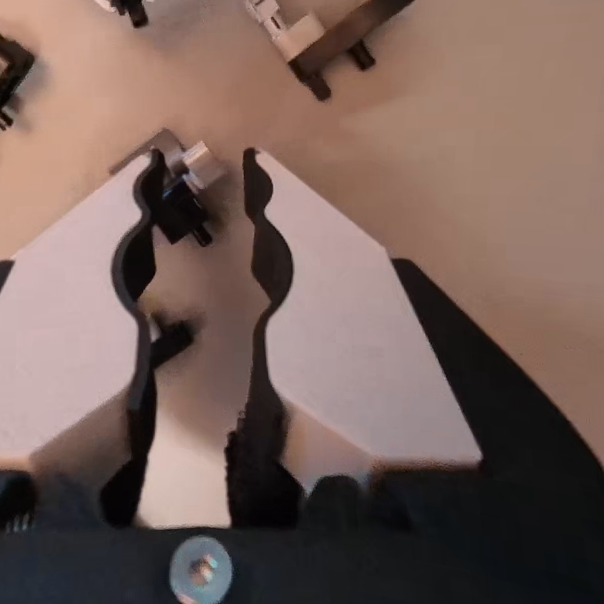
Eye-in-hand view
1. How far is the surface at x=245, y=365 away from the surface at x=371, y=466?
12.4 cm.
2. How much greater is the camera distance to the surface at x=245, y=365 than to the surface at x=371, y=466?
12.1 cm.
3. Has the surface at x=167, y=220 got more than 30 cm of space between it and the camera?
No.
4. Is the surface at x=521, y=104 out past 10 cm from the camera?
Yes.
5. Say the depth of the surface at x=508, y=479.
7.1 cm.
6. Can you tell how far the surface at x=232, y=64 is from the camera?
15.7 cm.
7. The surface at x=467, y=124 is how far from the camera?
17.5 cm.
